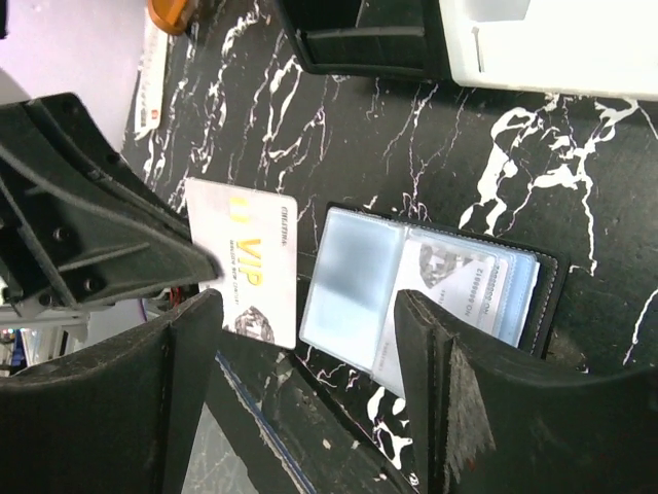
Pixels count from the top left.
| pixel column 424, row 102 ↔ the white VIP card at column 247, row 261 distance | 14.6 centimetres |
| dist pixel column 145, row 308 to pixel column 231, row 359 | 20.3 centimetres |
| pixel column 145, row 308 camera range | 52.3 centimetres |
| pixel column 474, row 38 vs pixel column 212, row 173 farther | Pixel column 212, row 173 |
